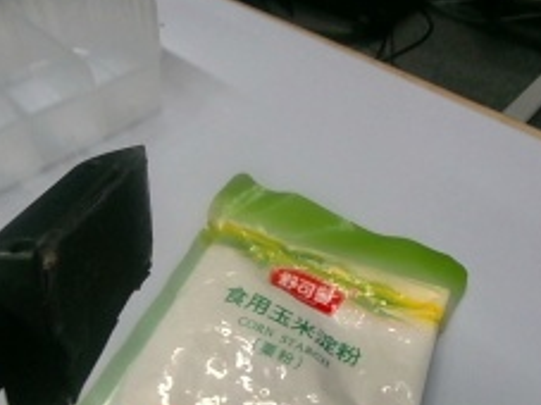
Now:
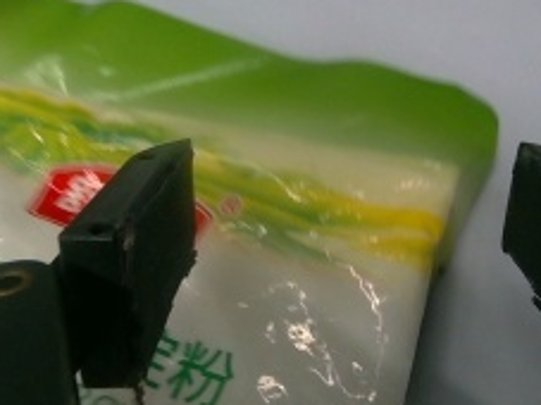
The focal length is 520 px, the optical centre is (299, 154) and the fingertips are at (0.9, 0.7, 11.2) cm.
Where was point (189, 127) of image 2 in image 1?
[331, 258]
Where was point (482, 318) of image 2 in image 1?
[455, 377]
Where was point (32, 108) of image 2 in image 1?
[258, 238]
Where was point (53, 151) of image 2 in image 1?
[273, 259]
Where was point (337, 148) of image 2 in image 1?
[397, 274]
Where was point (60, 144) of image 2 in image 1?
[275, 256]
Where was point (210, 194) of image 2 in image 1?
[345, 287]
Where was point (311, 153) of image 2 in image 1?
[385, 276]
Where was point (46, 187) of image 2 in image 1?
[275, 274]
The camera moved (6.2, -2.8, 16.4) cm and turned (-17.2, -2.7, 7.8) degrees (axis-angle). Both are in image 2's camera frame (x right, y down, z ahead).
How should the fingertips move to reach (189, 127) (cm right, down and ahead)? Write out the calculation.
In image 1: (331, 258)
Lens distortion: small
With the camera's turn undone = (331, 258) rotated by (17.2, 2.7, -7.8) degrees = (358, 94)
Parallax in x = 358 - 189 = 169 px
Pixels from centre = 358 - 299 = 59 px
Depth = (focal length · move right - pixels from centre · move ahead) / parallax = (520 · 6.2 - 59 · 16.4) / 169 = (3224 - 967.6) / 169 = 2256.4 / 169 = 13.4 cm
Right of the camera = (x - centre x) · depth / focal length = (189 - 299) · 13.4 / 520 = -2.8 cm
Down from the camera = (y - centre y) · depth / focal length = (127 - 154) · 13.4 / 520 = -0.7 cm
From the fingertips = (right, down, depth) - fingertips = (-2.8, -0.7, 13.4) - (0.9, 0.7, 11.2) = (-3.7, -1.4, 2.2) cm
If I closed now, would that point be between the fingertips? no
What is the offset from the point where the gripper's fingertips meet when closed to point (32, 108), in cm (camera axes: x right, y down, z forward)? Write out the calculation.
In image 1: (258, 238)
Lens distortion: small
With the camera's turn undone = (258, 238) rotated by (17.2, 2.7, -7.8) degrees = (284, 84)
Parallax in x = 284 - 32 = 252 px
Pixels from centre = 284 - 299 = -15 px
Depth = (focal length · move right - pixels from centre · move ahead) / parallax = (520 · 6.2 - (-15) · 16.4) / 252 = (3224 - (-246)) / 252 = 3470 / 252 = 13.8 cm
Right of the camera = (x - centre x) · depth / focal length = (32 - 299) · 13.8 / 520 = -7.1 cm
Down from the camera = (y - centre y) · depth / focal length = (108 - 154) · 13.8 / 520 = -1.2 cm
From the fingertips = (right, down, depth) - fingertips = (-7.1, -1.2, 13.8) - (0.9, 0.7, 11.2) = (-8.0, -1.9, 2.6) cm
If I closed now, would that point be between the fingertips? no
